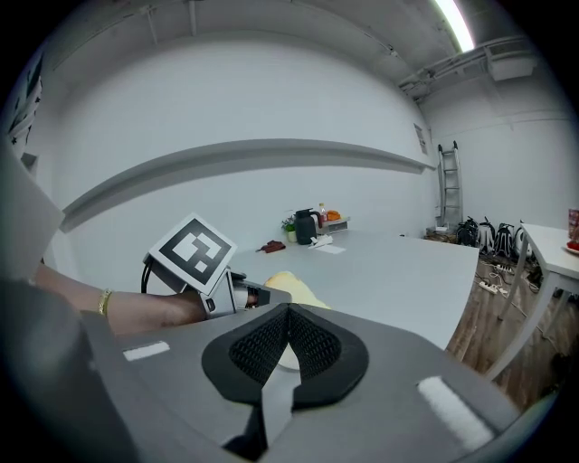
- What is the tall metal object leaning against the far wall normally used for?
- Climbing to reach high places
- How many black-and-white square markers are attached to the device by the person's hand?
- One
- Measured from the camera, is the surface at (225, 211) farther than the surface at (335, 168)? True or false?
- false
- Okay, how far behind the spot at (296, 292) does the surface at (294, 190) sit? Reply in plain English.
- The surface at (294, 190) is more remote from the camera than the spot at (296, 292) by 80.7 cm.
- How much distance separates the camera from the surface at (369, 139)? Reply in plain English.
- The camera sees the surface at (369, 139) at a depth of 107.6 cm.
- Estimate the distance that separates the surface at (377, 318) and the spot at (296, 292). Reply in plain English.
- In the real scene, the surface at (377, 318) and the spot at (296, 292) are separated by 18.1 cm, point to point.
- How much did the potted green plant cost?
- Can't tell from the photo
